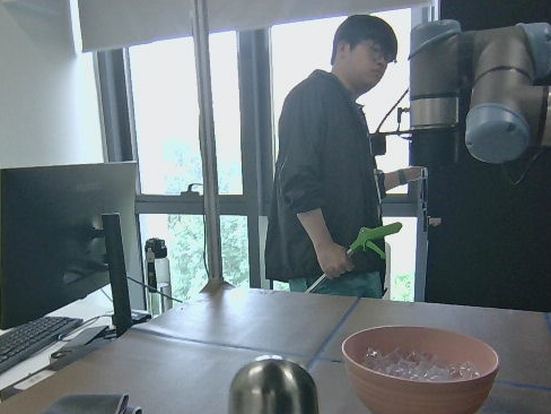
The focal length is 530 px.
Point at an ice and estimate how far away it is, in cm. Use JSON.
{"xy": [411, 365], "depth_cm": 74.2}
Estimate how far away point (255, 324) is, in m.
1.073
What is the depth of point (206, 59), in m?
1.299
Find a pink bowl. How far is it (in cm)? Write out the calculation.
Position in the image: (413, 405)
Endpoints: (349, 376), (493, 382)
Apparent size = √((493 - 349)² + (382 - 376)²) = 144 px
Actual size ≈ 17.0 cm
Distance = focal length · actual size / apparent size = 530 · 17.0 / 144 = 62.6 cm
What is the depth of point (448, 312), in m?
1.137
